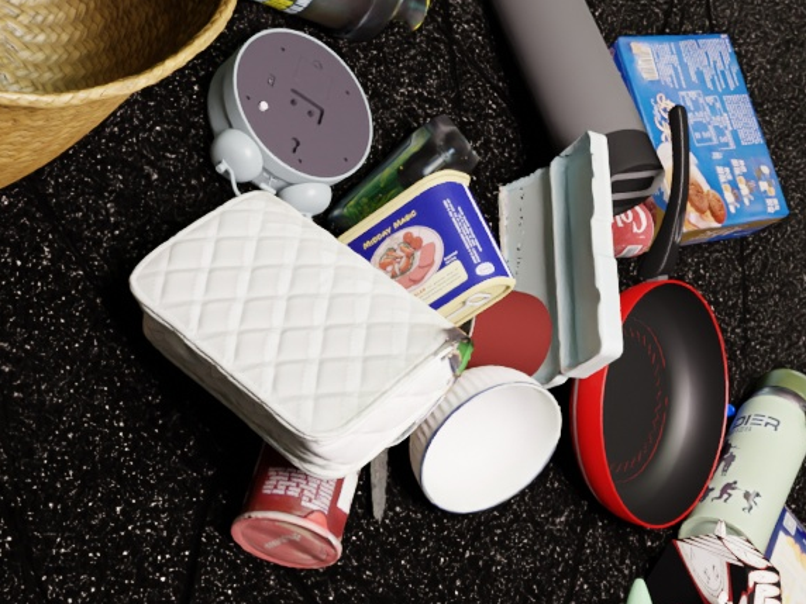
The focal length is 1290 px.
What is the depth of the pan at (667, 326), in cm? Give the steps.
Opposite edges: (683, 107), (644, 527)
Real size ≈ 36.0 cm
Size in pixels = √((683 - 644)² + (527 - 107)²) = 422 px
Depth = focal length · real size / size in pixels = 1290 · 36.0 / 422 = 110.0 cm
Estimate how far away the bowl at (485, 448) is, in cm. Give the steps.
Opposite edges: (535, 380), (432, 504)
Real size ≈ 12.0 cm
Size in pixels = √((535 - 432)² + (504 - 380)²) = 161 px
Depth = focal length · real size / size in pixels = 1290 · 12.0 / 161 = 96.1 cm
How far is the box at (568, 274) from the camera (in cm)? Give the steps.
Opposite edges: (562, 151), (581, 378)
Real size ≈ 18.7 cm
Size in pixels = √((581 - 562)² + (378 - 151)²) = 228 px
Depth = focal length · real size / size in pixels = 1290 · 18.7 / 228 = 105.8 cm
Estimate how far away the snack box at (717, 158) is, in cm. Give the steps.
Opposite edges: (667, 34), (740, 236)
Real size ≈ 21.7 cm
Size in pixels = √((740 - 667)² + (236 - 34)²) = 215 px
Depth = focal length · real size / size in pixels = 1290 · 21.7 / 215 = 130.2 cm
